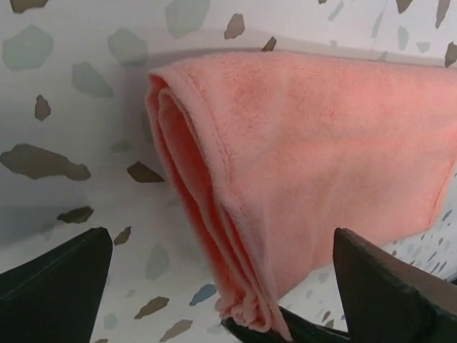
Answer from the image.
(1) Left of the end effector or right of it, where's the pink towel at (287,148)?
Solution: right
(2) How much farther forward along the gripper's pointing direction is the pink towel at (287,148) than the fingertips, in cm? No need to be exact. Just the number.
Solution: 4
